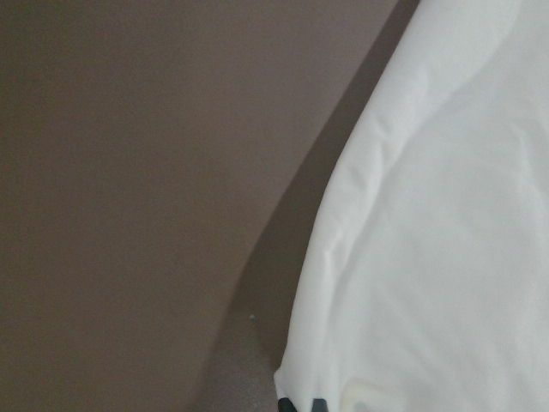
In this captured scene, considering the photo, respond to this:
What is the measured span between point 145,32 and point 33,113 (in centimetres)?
5.9

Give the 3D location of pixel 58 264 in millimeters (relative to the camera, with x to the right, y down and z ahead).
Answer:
(-92, 24, 170)

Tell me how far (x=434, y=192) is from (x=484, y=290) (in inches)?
2.11

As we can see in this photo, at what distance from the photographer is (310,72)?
18.5 centimetres

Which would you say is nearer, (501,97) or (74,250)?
(74,250)

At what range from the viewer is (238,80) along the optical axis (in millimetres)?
181

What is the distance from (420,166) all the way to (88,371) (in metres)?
0.174

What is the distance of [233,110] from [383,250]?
94 mm

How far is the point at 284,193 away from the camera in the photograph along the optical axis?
183 mm

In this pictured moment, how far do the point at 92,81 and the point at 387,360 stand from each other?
7.06 inches

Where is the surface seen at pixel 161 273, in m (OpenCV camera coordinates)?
(-0.050, 0.029, 0.176)

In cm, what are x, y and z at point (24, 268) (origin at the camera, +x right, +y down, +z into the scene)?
(-10.6, 2.5, 16.8)

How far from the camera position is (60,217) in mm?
170

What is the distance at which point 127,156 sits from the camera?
6.85 inches

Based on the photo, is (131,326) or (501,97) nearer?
(131,326)

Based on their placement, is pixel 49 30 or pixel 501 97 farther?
pixel 501 97

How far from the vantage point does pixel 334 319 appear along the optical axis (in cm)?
17.1

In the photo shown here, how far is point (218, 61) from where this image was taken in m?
0.180

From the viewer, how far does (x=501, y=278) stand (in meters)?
0.194

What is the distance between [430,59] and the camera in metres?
0.189
